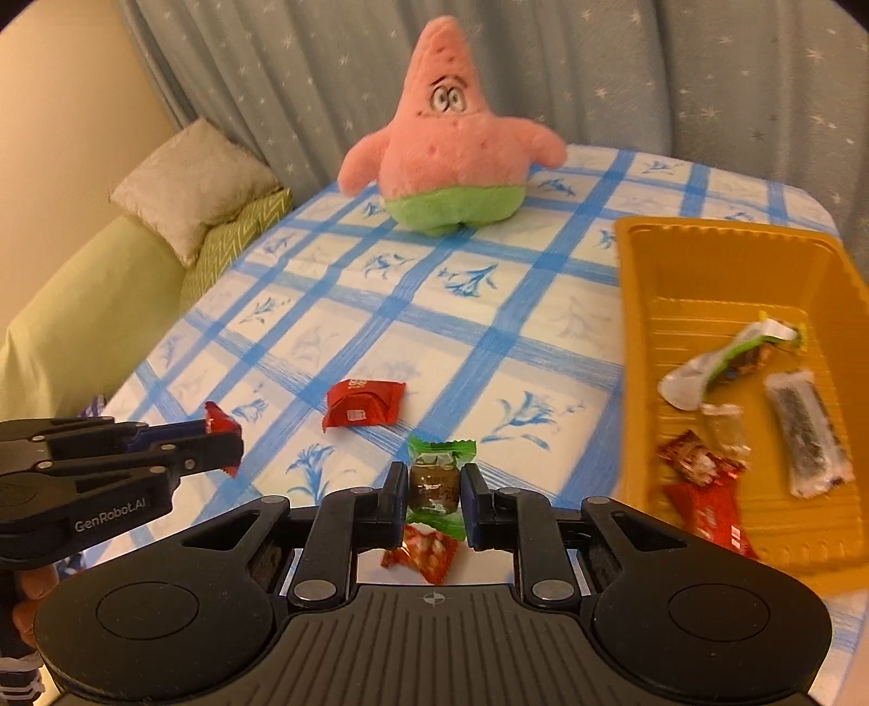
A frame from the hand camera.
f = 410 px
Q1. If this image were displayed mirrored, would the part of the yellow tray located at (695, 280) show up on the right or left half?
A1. left

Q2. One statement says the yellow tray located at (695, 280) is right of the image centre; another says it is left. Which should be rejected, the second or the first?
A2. the second

